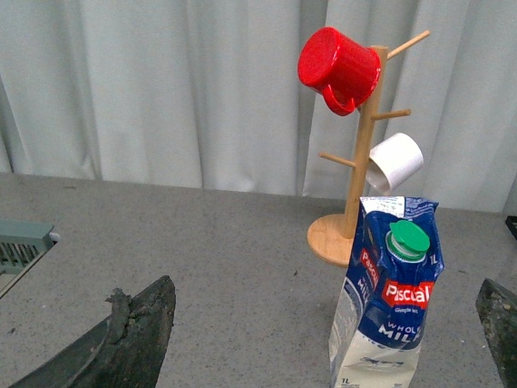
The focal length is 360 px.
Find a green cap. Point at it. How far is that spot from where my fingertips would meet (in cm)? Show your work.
Where the fingertips would meet: pixel (326, 290), depth ≈ 10.2 cm
Green cap: pixel (408, 241), depth ≈ 27.0 cm
Ahead = object depth − fingertip depth = 27.0 − 10.2 = 16.8 cm
Right of the fingertips ≈ 7.8 cm
Down from the fingertips ≈ -0.6 cm
Straight-line distance = √(ahead² + right² + down²) = √(16.8² + 7.8² + (-0.6)²) = 18.5 cm
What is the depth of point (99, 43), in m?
0.587
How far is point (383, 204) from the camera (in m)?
0.299
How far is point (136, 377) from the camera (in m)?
0.079
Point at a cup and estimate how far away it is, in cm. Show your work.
Pixel: (397, 158)
Edge pixels: (369, 182), (415, 142)
Size in the image = √((415 − 369)² + (182 − 142)²) = 61 px
True size ≈ 9.0 cm
Distance = focal length × true size ÷ size in the image = 360 × 9.0 ÷ 61 = 53.1 cm
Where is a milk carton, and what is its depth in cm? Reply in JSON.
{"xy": [395, 265], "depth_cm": 27.3}
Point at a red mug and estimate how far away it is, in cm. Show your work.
Pixel: (337, 67)
Edge pixels: (308, 39), (369, 95)
Size in the image = √((369 − 308)² + (95 − 39)²) = 83 px
True size ≈ 9.4 cm
Distance = focal length × true size ÷ size in the image = 360 × 9.4 ÷ 83 = 40.8 cm
